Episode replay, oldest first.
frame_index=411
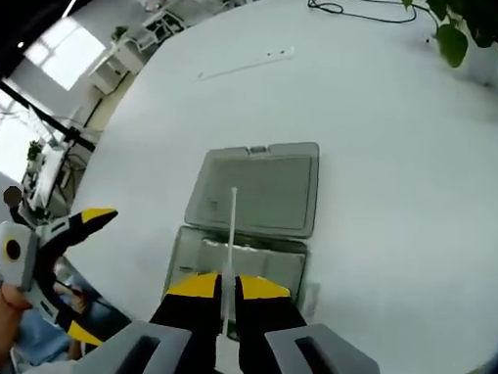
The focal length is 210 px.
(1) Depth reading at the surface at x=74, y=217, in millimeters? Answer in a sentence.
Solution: In camera coordinates, the surface at x=74, y=217 has a depth of 187 millimeters.
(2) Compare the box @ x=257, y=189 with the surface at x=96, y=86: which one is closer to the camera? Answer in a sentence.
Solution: Between the box @ x=257, y=189 and the surface at x=96, y=86, the one closer to the camera is the box @ x=257, y=189.
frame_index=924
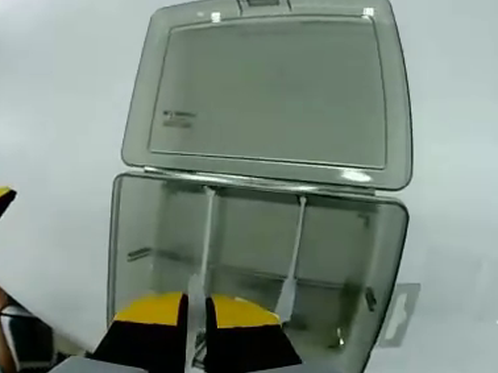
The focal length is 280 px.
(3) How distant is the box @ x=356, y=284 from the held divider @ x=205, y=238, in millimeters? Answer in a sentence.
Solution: A straight line from the held divider @ x=205, y=238 to the box @ x=356, y=284 would be 105 millimeters long.
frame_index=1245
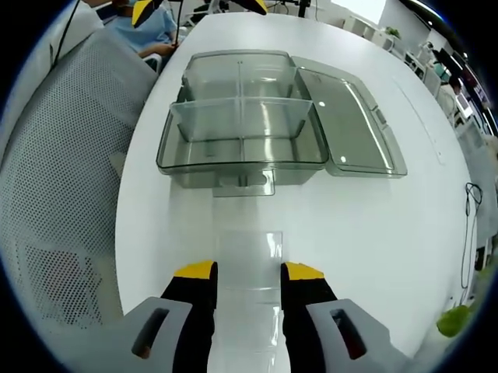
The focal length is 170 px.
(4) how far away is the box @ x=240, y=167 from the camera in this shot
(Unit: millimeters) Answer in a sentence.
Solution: The estimated depth of the box @ x=240, y=167 from the camera is 97 millimeters.
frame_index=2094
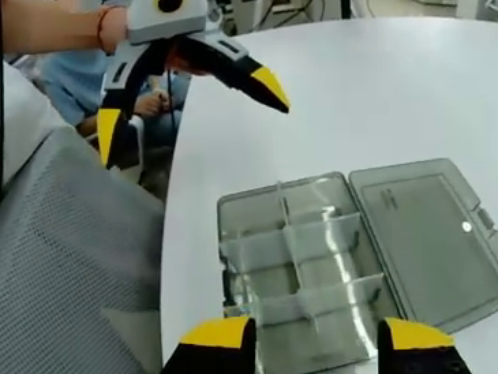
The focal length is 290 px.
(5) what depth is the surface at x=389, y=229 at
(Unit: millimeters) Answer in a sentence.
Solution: The distance from the camera to the surface at x=389, y=229 comes out to 218 millimeters.
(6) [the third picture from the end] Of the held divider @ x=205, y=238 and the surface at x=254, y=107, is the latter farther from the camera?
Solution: No.
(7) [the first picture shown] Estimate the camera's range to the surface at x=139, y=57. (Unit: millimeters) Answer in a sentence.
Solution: Looking through the camera, the surface at x=139, y=57 is about 2693 millimeters away.
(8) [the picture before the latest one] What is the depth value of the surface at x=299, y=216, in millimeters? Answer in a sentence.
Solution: Seen from the camera, the surface at x=299, y=216 lies at a depth of 134 millimeters.
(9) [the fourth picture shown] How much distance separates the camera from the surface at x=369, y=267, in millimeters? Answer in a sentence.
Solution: The camera sees the surface at x=369, y=267 at a depth of 210 millimeters.
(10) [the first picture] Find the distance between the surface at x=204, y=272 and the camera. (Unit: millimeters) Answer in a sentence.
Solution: The surface at x=204, y=272 has a depth from the camera of 261 millimeters.
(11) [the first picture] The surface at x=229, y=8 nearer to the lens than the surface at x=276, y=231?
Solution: No.
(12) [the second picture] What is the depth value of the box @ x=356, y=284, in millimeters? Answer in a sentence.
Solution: By my estimate, the box @ x=356, y=284 is 160 millimeters from the camera.
